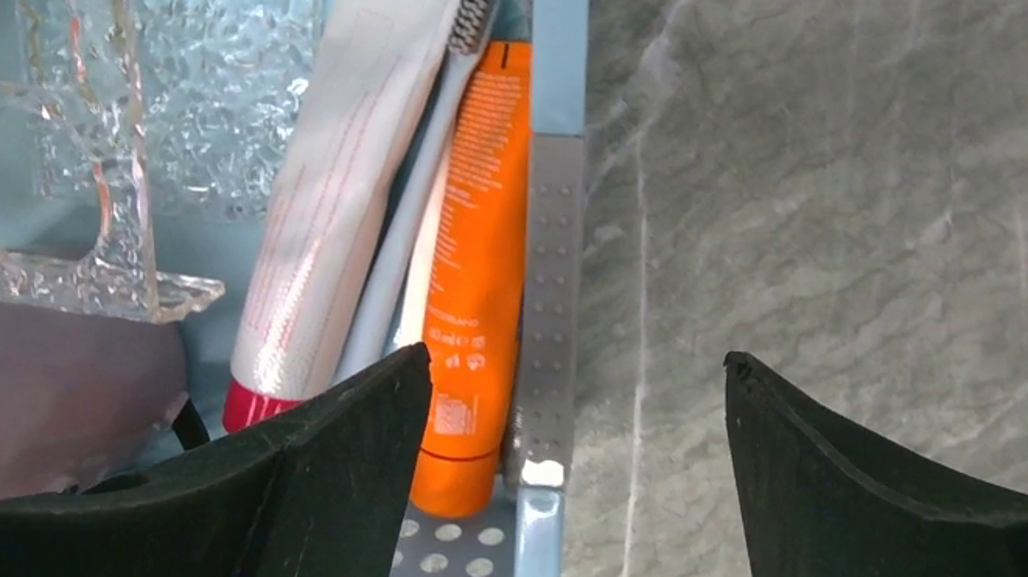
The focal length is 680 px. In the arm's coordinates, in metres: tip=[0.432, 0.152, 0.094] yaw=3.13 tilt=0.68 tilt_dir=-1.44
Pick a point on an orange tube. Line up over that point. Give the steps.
Orange tube: pixel (473, 300)
Going straight down, the gripper lands at: (572, 363)
Offset right in the picture ≈ -0.037 m
Offset up in the picture ≈ 0.002 m
Picture right, in the arm's axes = (cos(yaw), sin(yaw)) = (cos(3.13), sin(3.13)) = (-1.000, 0.012)
Picture up, in the arm's axes = (-sin(yaw), cos(yaw)) = (-0.012, -1.000)
Move = offset right × picture right + offset up × picture up = -0.037 × (-1.000, 0.012) + 0.002 × (-0.012, -1.000) = (0.037, -0.002) m
Target = tip + move = (0.432, 0.152) + (0.037, -0.002) = (0.469, 0.150) m
Distance to move = √(0.037² + (-0.002)²) = 0.037 m
Lined up before moving (within 0.02 m)? 0.037 ≥ 0.02, so no
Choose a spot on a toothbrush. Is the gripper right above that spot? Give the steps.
Toothbrush: pixel (473, 24)
Going straight down, the gripper lands at: (572, 363)
Offset right in the picture ≈ -0.036 m
Offset up in the picture ≈ 0.081 m
Picture right, in the arm's axes = (cos(yaw), sin(yaw)) = (cos(3.13), sin(3.13)) = (-1.000, 0.012)
Picture up, in the arm's axes = (-sin(yaw), cos(yaw)) = (-0.012, -1.000)
Move = offset right × picture right + offset up × picture up = -0.036 × (-1.000, 0.012) + 0.081 × (-0.012, -1.000) = (0.035, -0.081) m
Target = tip + move = (0.432, 0.152) + (0.035, -0.081) = (0.467, 0.071) m
Distance to move = √(0.035² + (-0.081)²) = 0.088 m
Lined up (within 0.02 m)? 0.088 ≥ 0.02, so no
